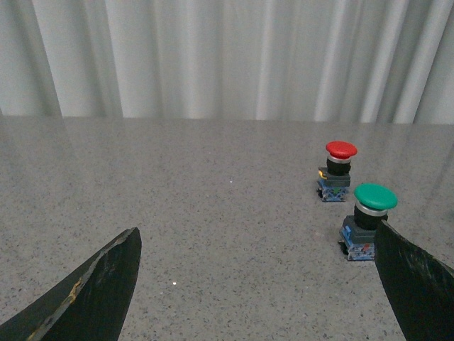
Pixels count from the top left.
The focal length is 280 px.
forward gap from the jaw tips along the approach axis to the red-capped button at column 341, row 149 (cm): 24.5
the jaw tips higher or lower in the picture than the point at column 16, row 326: higher
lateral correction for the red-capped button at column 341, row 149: right
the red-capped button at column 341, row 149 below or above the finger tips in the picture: above
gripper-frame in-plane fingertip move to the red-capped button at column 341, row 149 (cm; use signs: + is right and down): (13.5, 8.4)
